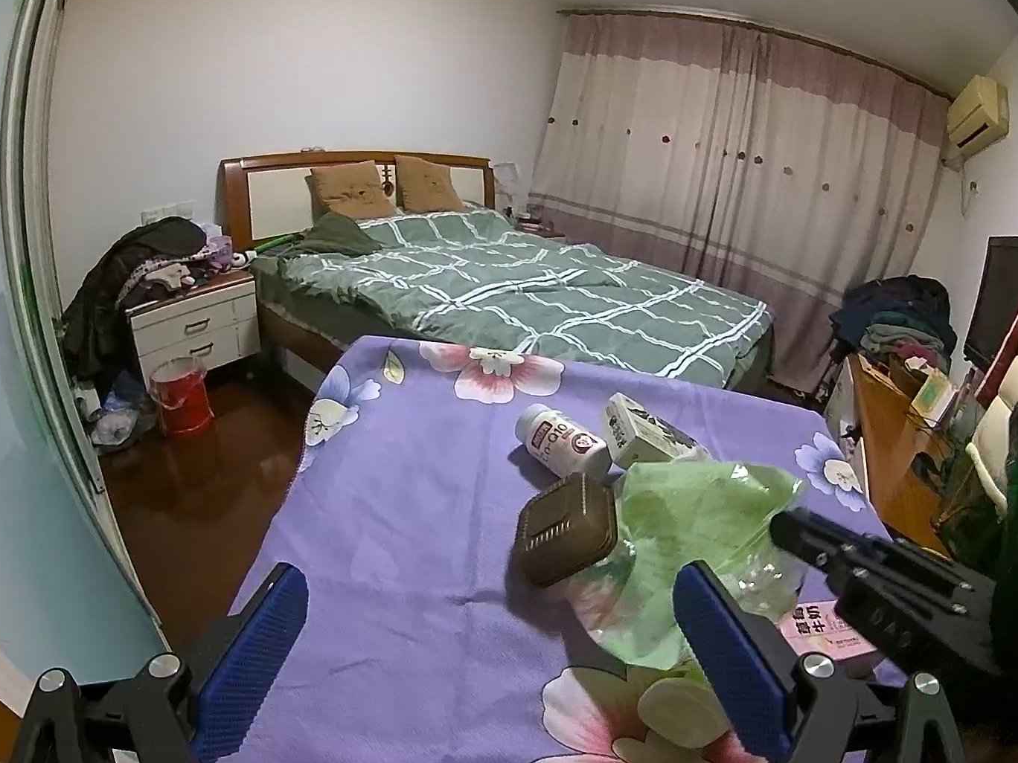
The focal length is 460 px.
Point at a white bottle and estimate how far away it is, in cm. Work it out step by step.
Pixel: (564, 442)
Edges: (547, 469), (577, 424)
Apparent span = √((577 − 547)² + (469 − 424)²) = 54 px
True span ≈ 4.5 cm
Distance from the camera = focal length × true span ÷ apparent span = 460 × 4.5 ÷ 54 = 38.3 cm
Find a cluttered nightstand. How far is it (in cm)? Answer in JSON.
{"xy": [192, 320], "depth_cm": 153.3}
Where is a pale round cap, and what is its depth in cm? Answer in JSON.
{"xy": [683, 710], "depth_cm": 18.6}
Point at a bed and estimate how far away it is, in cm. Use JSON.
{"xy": [527, 290], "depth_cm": 147.0}
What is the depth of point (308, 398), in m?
1.835
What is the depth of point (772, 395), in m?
2.510
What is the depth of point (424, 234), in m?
2.134
